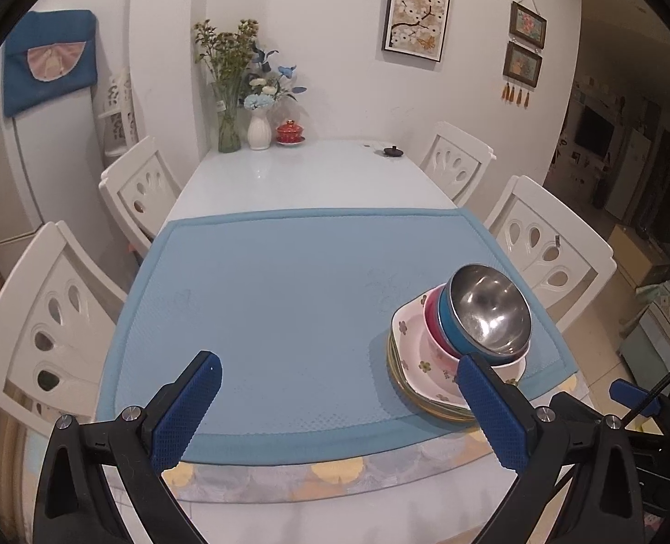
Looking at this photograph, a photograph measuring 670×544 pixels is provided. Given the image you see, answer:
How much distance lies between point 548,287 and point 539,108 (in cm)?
133.9

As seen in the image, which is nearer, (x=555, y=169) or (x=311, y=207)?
(x=311, y=207)

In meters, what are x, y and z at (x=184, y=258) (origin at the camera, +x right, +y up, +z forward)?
(-0.271, 0.024, 0.457)

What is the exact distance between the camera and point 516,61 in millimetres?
896

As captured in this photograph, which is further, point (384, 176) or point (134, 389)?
point (384, 176)

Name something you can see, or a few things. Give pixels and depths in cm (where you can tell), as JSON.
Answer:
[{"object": "red lidded cup", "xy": [289, 131], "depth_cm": 93.4}, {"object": "pink bowl", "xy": [432, 322], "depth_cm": 28.0}, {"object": "small black lid", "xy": [393, 151], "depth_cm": 97.0}, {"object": "white fridge", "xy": [29, 150]}]

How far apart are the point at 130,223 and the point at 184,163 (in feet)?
1.435

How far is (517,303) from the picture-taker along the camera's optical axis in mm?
267

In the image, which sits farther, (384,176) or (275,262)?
(384,176)

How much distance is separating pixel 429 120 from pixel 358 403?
47.87 inches

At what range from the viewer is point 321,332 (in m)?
0.370

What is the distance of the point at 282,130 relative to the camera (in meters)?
0.934

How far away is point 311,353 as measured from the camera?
34.6cm

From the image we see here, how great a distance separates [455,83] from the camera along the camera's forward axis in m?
0.979

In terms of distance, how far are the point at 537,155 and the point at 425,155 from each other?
39.08 inches

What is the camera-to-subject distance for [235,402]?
0.934 feet

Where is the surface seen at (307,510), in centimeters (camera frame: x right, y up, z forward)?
(-2.8, -23.5, 20.4)

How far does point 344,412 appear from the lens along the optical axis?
28.9 cm
